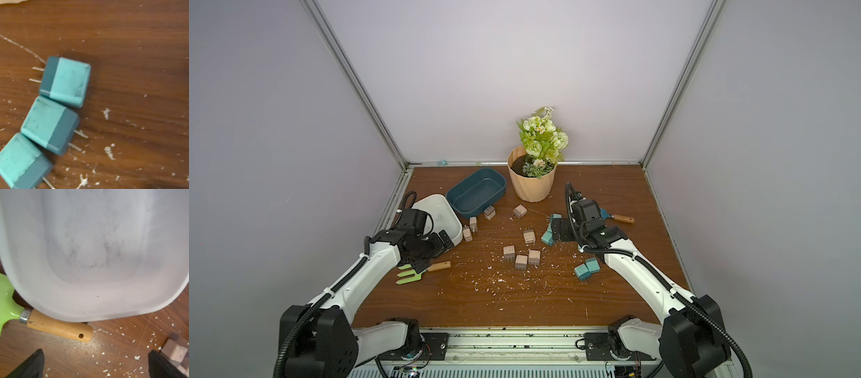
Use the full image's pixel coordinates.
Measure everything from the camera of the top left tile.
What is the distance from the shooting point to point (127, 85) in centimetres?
26.7

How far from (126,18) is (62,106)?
126 millimetres

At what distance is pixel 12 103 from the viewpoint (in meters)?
0.255

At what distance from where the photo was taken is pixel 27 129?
0.221m

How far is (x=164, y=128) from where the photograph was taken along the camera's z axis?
0.841 feet

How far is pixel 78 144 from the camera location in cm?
24.6

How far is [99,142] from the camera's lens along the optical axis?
0.248 meters

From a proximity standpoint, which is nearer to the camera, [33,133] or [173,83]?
[33,133]

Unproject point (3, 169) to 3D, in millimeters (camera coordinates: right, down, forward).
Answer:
(-86, 68, 208)

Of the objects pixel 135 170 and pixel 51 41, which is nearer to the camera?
pixel 135 170

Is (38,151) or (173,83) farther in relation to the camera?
(173,83)

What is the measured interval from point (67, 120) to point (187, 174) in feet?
0.387

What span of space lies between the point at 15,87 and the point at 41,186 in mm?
106

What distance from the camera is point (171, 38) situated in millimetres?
284

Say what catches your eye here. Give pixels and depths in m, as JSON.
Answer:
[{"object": "teal plugs", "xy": [50, 123], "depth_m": 0.223}]

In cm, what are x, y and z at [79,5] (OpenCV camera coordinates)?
(-2.1, -10.0, 29.2)

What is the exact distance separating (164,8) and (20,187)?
0.236 metres

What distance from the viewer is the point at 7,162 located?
0.689ft
